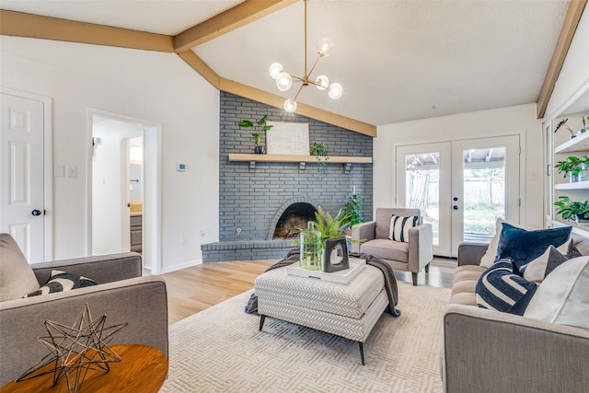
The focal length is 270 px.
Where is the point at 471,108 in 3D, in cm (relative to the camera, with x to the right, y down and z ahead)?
(262, -131, 397)

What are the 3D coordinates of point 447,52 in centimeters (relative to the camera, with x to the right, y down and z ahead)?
(165, -156, 289)

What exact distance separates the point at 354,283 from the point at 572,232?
80.0 inches

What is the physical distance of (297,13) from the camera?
274cm

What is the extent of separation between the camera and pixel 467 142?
413cm

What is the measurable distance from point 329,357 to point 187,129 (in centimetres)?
346

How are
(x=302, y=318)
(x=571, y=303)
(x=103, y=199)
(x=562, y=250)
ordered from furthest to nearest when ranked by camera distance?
(x=103, y=199), (x=302, y=318), (x=562, y=250), (x=571, y=303)

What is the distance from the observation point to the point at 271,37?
3189mm

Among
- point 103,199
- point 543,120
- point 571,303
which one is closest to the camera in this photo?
point 571,303

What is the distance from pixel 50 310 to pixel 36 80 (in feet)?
7.79

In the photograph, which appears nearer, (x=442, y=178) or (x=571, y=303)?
(x=571, y=303)

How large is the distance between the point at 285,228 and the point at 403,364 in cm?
350

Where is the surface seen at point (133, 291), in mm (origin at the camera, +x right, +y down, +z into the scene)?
(-771, 455, 1288)

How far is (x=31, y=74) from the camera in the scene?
236 cm

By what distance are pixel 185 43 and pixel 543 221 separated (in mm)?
5182

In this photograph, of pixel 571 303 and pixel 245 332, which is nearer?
pixel 571 303

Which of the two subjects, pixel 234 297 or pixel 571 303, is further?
pixel 234 297

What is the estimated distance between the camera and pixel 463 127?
416 centimetres

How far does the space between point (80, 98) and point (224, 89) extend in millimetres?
2111

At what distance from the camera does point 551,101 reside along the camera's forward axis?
3168 millimetres

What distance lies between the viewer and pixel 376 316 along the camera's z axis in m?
1.88

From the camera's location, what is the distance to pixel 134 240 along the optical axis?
4.62 meters

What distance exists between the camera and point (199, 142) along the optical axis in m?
4.08
